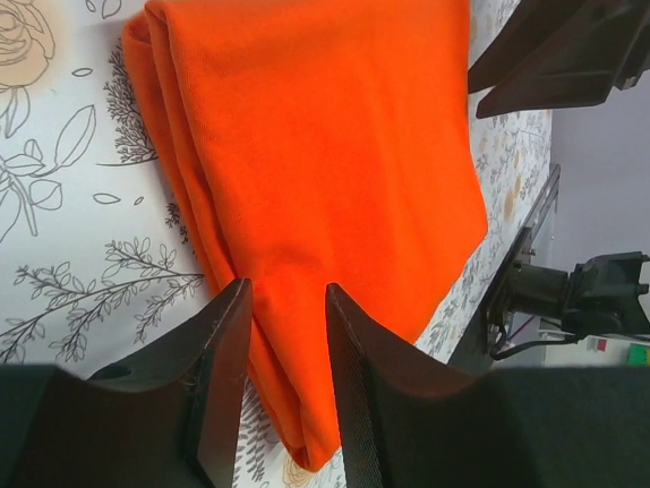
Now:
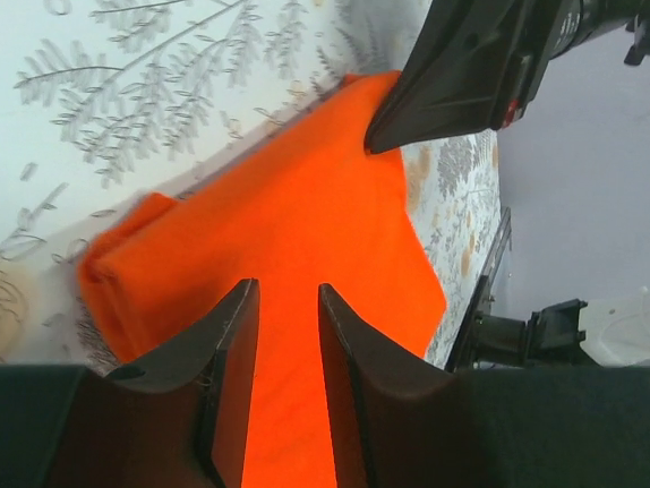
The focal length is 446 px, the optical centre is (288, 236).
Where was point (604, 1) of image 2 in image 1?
out of view
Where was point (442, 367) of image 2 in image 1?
[475, 306]
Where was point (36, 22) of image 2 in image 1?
out of view
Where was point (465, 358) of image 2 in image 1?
[499, 304]
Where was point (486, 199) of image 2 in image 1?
[536, 146]
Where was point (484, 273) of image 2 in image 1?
[526, 225]
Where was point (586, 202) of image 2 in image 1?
[646, 160]
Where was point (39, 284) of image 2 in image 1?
[70, 27]
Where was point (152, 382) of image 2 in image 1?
on the gripper
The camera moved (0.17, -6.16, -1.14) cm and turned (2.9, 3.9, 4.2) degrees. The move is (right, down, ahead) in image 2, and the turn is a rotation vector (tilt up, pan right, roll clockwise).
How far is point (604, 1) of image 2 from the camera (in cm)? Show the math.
Same point in image 1: out of view, so can't triangulate
Depth by eye ≈ 27.2 cm
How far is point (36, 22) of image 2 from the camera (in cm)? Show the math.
Same point in image 1: out of view, so can't triangulate
Depth by eye ≈ 12.7 cm
